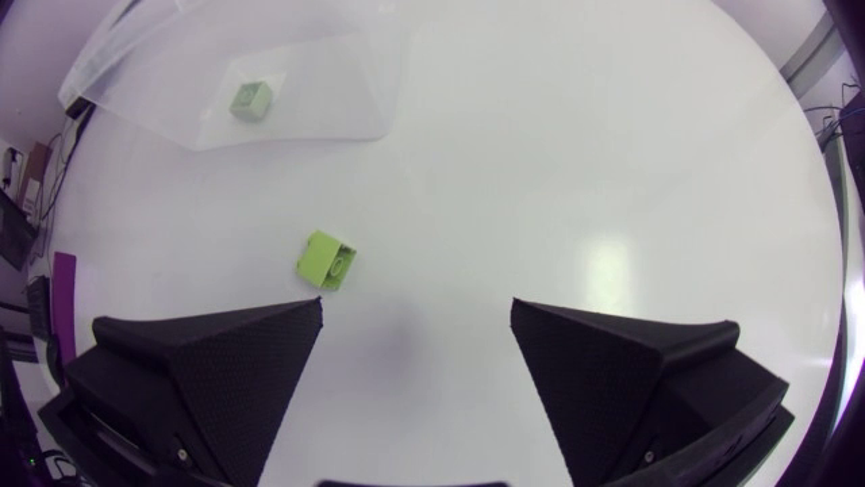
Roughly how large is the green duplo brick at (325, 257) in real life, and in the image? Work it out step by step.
Real size ~ 3.1 cm
Edges: (312, 284), (336, 238)
Size in pixels = sqrt((336 - 312)**2 + (284 - 238)**2) = 52 px
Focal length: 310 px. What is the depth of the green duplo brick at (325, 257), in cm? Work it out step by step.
Distance from the camera = focal length * real size / size in pixels = 310 * 3.1 / 52 = 18.5 cm
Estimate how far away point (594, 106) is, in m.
0.213
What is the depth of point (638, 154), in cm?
19.9
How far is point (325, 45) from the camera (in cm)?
13.0
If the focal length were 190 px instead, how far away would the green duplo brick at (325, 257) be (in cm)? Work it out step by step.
Distance from the camera = focal length * real size / size in pixels = 190 * 3.1 / 52 = 11.3 cm
